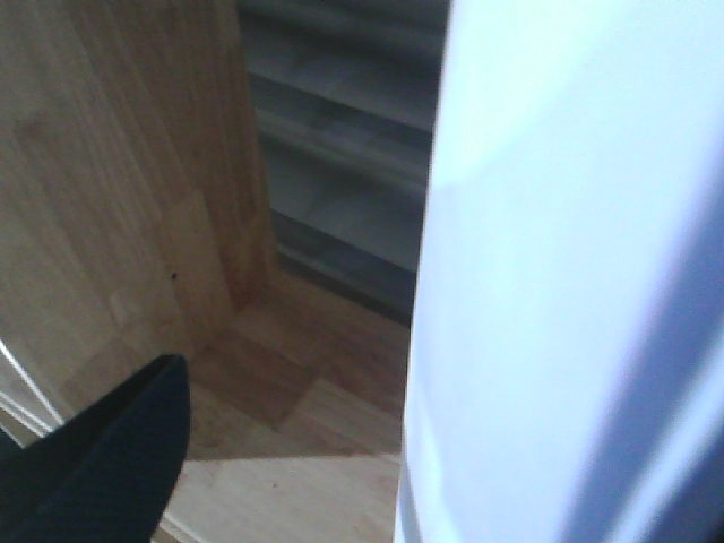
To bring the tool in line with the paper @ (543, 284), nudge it right.
